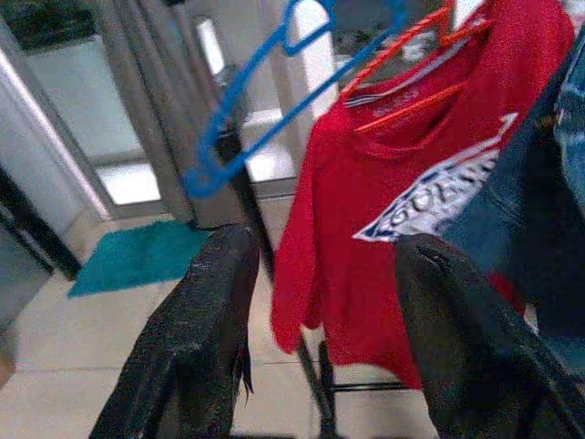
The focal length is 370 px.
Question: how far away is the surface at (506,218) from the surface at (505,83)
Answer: Roughly 13.2cm in a straight line.

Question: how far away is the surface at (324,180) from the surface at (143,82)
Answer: Roughly 91.0cm in a straight line.

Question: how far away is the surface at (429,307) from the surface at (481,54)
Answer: Roughly 31.7cm in a straight line.

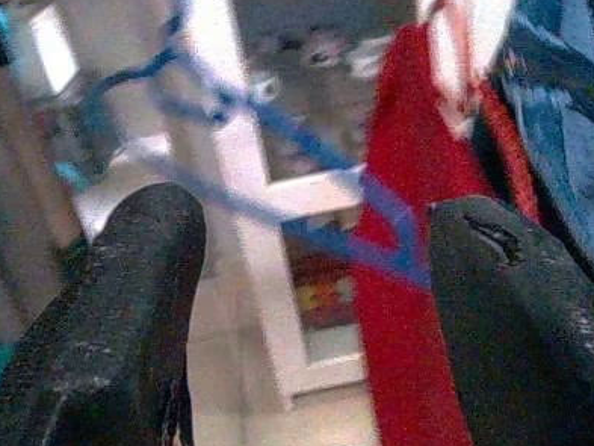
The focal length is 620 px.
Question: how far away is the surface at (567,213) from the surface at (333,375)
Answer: Roughly 81.8cm in a straight line.

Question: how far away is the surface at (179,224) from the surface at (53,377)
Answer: Roughly 3.1cm in a straight line.

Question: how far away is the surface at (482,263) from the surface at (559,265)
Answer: Roughly 0.9cm in a straight line.

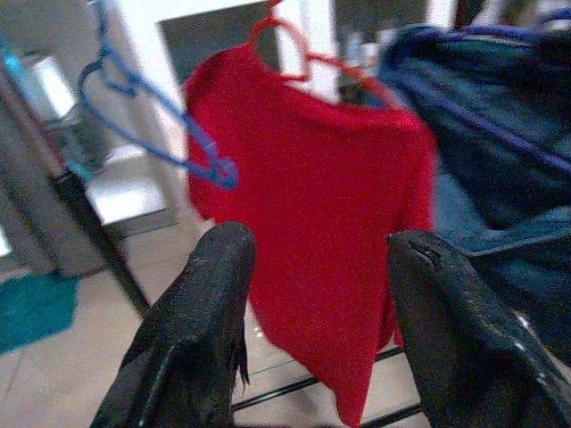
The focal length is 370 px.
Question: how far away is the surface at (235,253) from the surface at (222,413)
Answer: Roughly 3.2cm in a straight line.

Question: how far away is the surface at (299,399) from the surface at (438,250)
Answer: Roughly 87.3cm in a straight line.

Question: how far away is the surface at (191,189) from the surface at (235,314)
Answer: Roughly 49.2cm in a straight line.

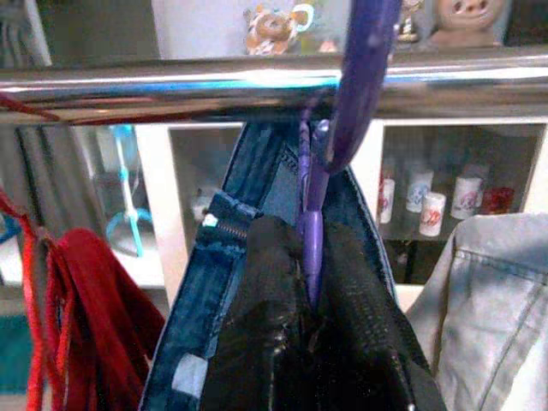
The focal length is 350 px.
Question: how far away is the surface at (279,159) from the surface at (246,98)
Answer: Roughly 7.8cm in a straight line.

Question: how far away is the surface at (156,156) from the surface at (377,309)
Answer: Roughly 60.0cm in a straight line.

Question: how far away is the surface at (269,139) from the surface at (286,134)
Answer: Roughly 1.1cm in a straight line.

